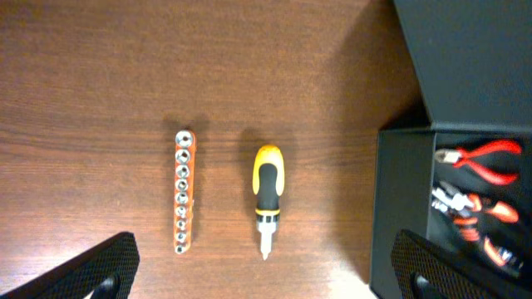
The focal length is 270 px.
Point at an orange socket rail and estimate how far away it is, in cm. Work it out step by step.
Pixel: (185, 137)
Opposite edges: (183, 253), (186, 130)
Apparent size = √((186 - 183)² + (253 - 130)²) = 123 px
Real size ≈ 11.7 cm
Depth = focal length · real size / apparent size = 270 · 11.7 / 123 = 25.7 cm
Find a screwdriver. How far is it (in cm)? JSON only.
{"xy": [268, 169], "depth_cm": 25.5}
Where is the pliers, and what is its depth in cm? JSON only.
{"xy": [457, 156], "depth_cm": 29.9}
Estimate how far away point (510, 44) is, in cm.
26.7
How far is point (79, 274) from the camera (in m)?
0.067
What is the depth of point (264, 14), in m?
0.276
